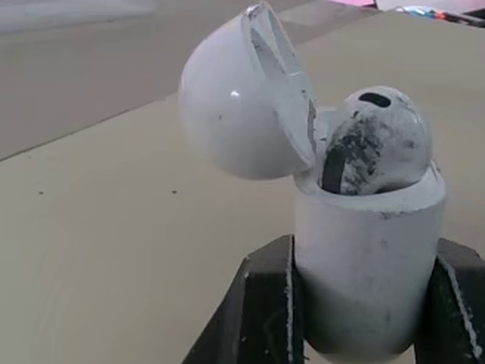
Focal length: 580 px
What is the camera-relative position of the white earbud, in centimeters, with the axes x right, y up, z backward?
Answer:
0.9, 0.9, -7.2
